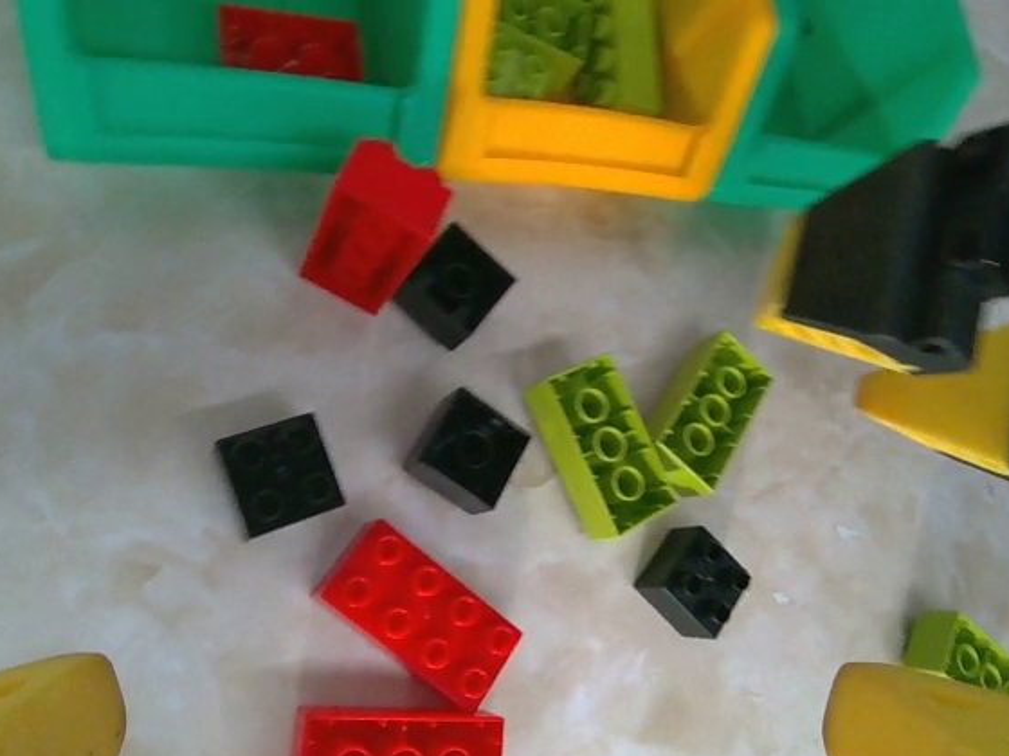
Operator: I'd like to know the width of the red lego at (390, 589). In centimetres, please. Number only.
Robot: 3.0
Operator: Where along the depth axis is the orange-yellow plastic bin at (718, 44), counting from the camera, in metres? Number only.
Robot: 0.270
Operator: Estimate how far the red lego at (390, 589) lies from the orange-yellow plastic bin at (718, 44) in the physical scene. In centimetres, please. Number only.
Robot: 23.8
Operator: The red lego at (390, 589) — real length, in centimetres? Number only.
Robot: 6.4
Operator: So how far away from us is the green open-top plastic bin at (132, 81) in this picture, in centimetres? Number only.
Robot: 20.2
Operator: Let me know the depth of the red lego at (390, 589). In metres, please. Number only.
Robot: 0.224
